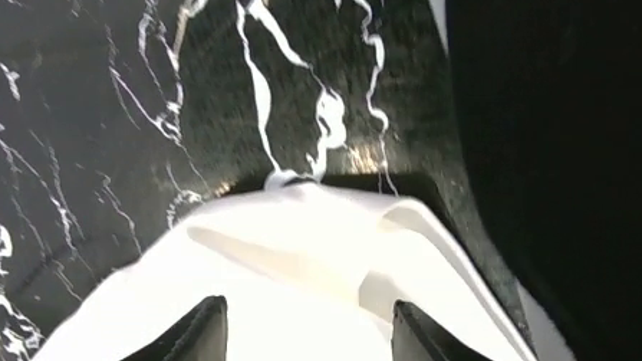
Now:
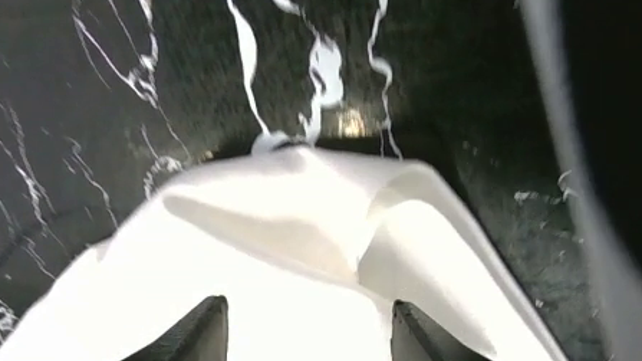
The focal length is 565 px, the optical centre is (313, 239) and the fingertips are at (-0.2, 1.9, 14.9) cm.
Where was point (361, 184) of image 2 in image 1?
[361, 216]
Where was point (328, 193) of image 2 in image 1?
[332, 223]
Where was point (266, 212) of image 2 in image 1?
[276, 240]
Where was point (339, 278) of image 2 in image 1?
[342, 299]
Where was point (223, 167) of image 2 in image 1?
[238, 200]
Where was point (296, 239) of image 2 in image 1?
[302, 264]
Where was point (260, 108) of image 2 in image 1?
[273, 149]
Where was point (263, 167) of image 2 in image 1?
[275, 200]
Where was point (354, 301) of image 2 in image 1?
[355, 318]
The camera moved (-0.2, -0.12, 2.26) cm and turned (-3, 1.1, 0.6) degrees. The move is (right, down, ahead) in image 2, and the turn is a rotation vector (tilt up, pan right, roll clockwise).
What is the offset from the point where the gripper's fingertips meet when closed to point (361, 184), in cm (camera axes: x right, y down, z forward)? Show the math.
Match in image 1: (361, 216)
Lens distortion: small
With the camera's turn undone = (361, 216) rotated by (3, -1.1, -0.6) degrees = (350, 186)
Disparity in x = 350 - 361 = -11 px
Pixels from centre = 350 - 313 = 37 px
Depth = (focal length * move right - pixels from centre * move ahead) / disparity = (565 * (-0.2) - 37 * 2.26) / (-11) = (-113 - 83.62) / (-11) = -196.62 / (-11) = 17.9 cm
Right of the camera = (x - centre x) * depth / focal length = (361 - 313) * 17.9 / 565 = 1.5 cm
Down from the camera = (y - centre y) * depth / focal length = (184 - 239) * 17.9 / 565 = -1.7 cm
From the fingertips = (right, down, depth) - fingertips = (1.5, -1.7, 17.9) - (-0.2, 1.9, 14.9) = (1.7, -3.6, 3.0) cm
Would the fingertips close on that exact spot? no
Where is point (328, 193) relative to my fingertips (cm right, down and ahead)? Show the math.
Match in image 1: (332, 223)
Lens distortion: small
With the camera's turn undone = (332, 223) rotated by (3, -1.1, -0.6) degrees = (321, 193)
Disparity in x = 321 - 328 = -7 px, too small to triangulate
Depth by eye ~ 18.2 cm
Right of the camera = (x - centre x) * depth / focal length = (328 - 313) * 18.2 / 565 = 0.5 cm
Down from the camera = (y - centre y) * depth / focal length = (193 - 239) * 18.2 / 565 = -1.5 cm
From the fingertips = (right, down, depth) - fingertips = (0.5, -1.5, 18.2) - (-0.2, 1.9, 14.9) = (0.7, -3.4, 3.3) cm
Would the fingertips close on that exact spot? no
